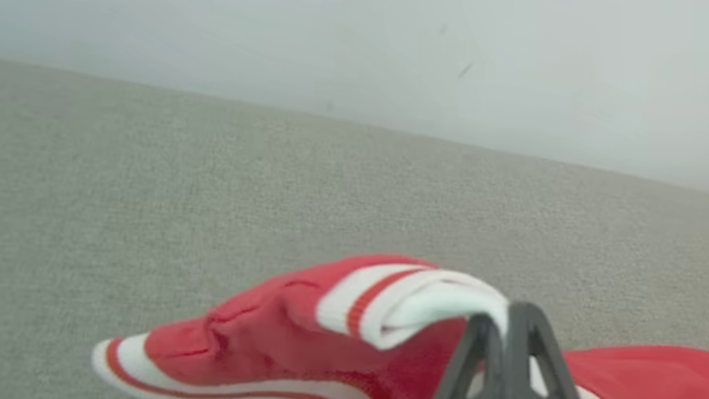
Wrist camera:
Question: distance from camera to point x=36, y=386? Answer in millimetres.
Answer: 240

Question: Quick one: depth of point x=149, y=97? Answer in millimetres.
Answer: 437

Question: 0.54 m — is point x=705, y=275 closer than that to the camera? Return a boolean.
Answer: true

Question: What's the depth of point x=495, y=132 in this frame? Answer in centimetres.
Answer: 65.4

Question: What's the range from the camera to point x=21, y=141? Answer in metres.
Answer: 0.363

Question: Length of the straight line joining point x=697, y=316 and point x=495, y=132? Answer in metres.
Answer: 0.349

